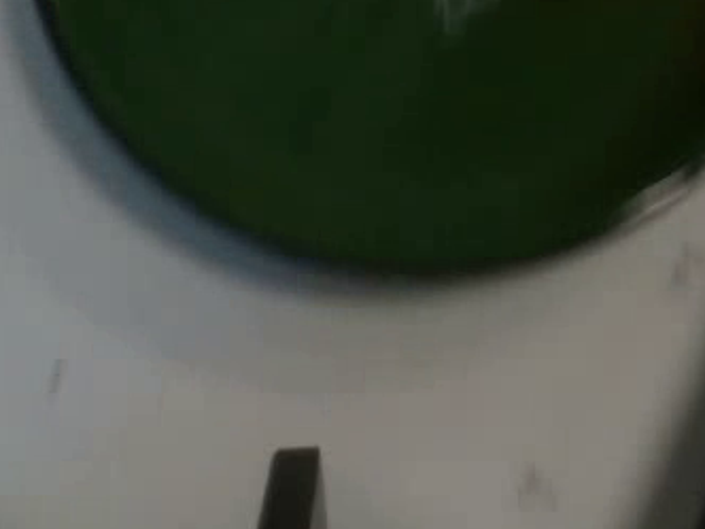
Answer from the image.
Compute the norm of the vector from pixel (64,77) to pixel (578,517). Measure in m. ~0.192 m
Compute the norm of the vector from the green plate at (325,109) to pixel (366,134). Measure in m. ~0.014 m
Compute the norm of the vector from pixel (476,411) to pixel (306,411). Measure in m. ~0.046 m
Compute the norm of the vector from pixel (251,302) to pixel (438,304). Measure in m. ~0.052 m
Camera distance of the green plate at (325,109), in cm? The camera is 36.9 cm from the green plate at (325,109).
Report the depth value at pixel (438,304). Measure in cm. Its depth is about 35.5 cm.
